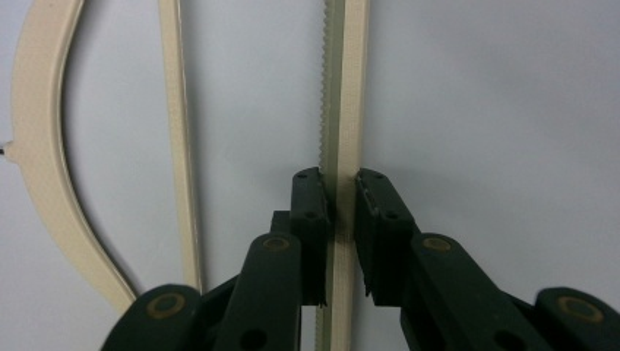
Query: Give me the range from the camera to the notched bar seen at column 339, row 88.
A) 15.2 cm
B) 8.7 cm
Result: B
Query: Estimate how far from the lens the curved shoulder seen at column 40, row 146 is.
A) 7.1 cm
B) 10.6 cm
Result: B
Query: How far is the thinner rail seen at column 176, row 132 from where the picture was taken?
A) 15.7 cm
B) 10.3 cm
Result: B
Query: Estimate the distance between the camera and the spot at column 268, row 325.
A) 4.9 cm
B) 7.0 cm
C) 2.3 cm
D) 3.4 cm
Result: A
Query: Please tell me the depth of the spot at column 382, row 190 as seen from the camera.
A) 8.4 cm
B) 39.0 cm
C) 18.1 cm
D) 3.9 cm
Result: A
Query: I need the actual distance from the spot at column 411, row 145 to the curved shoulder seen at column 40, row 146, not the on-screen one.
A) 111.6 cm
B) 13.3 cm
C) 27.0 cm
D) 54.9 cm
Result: B
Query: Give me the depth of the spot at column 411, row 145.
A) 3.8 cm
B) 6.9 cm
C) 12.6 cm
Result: C
